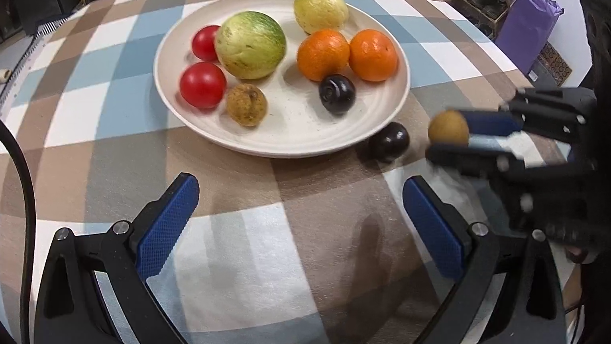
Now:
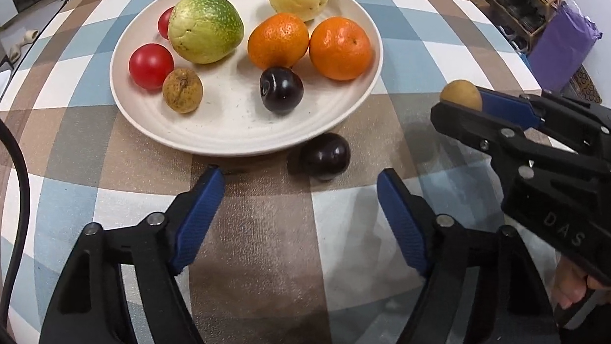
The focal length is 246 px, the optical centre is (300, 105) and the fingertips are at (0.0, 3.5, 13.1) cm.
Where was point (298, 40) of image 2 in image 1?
[346, 50]
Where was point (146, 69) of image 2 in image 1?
[202, 87]
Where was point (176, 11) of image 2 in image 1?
[229, 29]
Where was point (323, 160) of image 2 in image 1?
[391, 142]
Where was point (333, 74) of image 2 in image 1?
[373, 76]
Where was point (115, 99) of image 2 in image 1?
[178, 120]
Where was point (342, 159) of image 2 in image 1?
[405, 138]
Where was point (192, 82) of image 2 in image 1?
[259, 94]
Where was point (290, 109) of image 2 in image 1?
[348, 110]
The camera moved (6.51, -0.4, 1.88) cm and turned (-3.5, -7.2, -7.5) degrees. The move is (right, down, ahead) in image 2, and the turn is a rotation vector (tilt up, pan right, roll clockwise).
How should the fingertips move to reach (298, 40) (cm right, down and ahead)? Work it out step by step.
Match in image 1: (346, 50)
Lens distortion: small
With the camera's turn undone = (346, 50) rotated by (3.5, 7.2, 7.5) degrees = (388, 41)
Parallax in x = 388 - 298 = 90 px
Pixels from centre = 388 - 300 = 88 px
Depth = (focal length * move right - pixels from centre * move ahead) / parallax = (246 * 6.51 - 88 * 1.88) / 90 = (1601.46 - 165.44) / 90 = 1436.02 / 90 = 16.0 cm
Right of the camera = (x - centre x) * depth / focal length = (298 - 300) * 16.0 / 246 = -0.1 cm
Down from the camera = (y - centre y) * depth / focal length = (40 - 105) * 16.0 / 246 = -4.2 cm
Offset = (right, down, depth) - fingertips = (-0.1, -4.2, 16.0) - (0.0, 3.5, 13.1) = (-0.1, -7.7, 2.9) cm
Between the fingers? no
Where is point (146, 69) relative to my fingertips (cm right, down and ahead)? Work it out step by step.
Match in image 1: (202, 87)
Lens distortion: too large to triangulate
Estimated depth ~ 14.6 cm
Right of the camera ~ -10.8 cm
Down from the camera ~ -2.5 cm
Offset = (right, down, depth) - fingertips = (-10.8, -2.5, 14.6) - (0.0, 3.5, 13.1) = (-10.8, -6.0, 1.5) cm
Between the fingers? no
